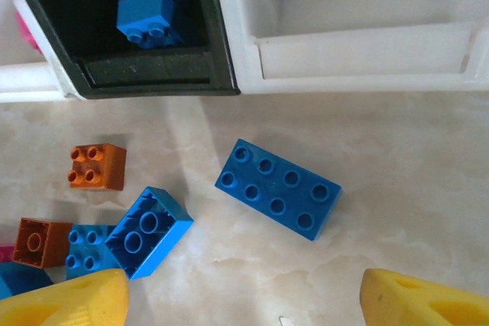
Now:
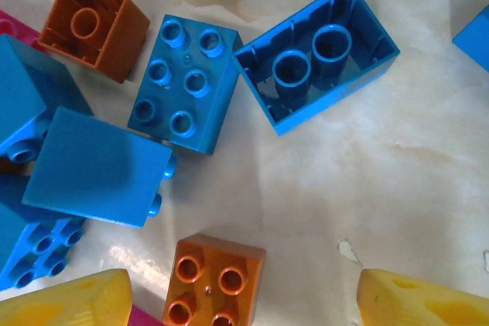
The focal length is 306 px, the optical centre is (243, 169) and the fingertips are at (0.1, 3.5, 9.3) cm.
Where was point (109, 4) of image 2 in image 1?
[44, 228]
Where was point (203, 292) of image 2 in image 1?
out of view
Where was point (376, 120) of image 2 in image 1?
[201, 248]
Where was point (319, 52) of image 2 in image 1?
[144, 229]
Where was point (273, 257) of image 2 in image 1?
out of view
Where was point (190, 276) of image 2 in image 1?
out of view
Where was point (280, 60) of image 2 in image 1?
[127, 238]
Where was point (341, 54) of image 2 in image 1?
[154, 228]
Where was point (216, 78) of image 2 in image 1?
[102, 256]
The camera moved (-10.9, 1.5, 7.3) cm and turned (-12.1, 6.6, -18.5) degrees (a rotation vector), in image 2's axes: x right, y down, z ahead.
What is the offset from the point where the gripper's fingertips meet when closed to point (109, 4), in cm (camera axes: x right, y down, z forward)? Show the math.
In image 1: (44, 228)
Lens distortion: small
With the camera's turn undone = (44, 228) rotated by (12.1, -6.6, 18.5) degrees = (-10, 88)
Disparity in x = -10 - 109 = -119 px
Pixels from centre = -10 - 243 = -253 px
Depth = (focal length * move right - pixels from centre * move ahead) / disparity = (306 * (-10.9) - (-253) * 7.3) / (-119) = (-3335.4 - (-1846.9)) / (-119) = -1488.5 / (-119) = 12.5 cm
Right of the camera ≈ -5.5 cm
Down from the camera ≈ -6.9 cm
Offset = (right, down, depth) - fingertips = (-5.5, -6.9, 12.5) - (0.1, 3.5, 9.3) = (-5.6, -10.4, 3.2) cm
Would the fingertips close on that exact spot? no
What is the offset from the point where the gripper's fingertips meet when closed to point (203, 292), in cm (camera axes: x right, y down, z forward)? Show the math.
In image 1: out of view, so can't triangulate
Estimated depth ≈ 10.9 cm
Right of the camera = (x - centre x) * depth / focal length = (203 - 243) * 10.9 / 306 = -1.4 cm
Down from the camera = (y - centre y) * depth / focal length = (292 - 169) * 10.9 / 306 = 4.4 cm
Offset = (right, down, depth) - fingertips = (-1.4, 4.4, 10.9) - (0.1, 3.5, 9.3) = (-1.5, 0.9, 1.6) cm
Would the fingertips close on that exact spot? maybe
